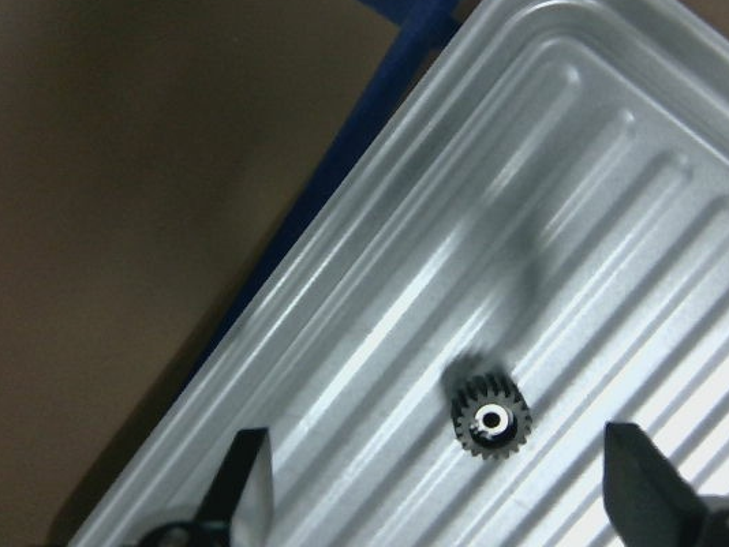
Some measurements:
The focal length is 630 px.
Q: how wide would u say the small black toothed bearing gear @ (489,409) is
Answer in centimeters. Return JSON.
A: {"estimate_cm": 2.1}
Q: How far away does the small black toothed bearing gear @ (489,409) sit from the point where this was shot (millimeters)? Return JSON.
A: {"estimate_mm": 175}
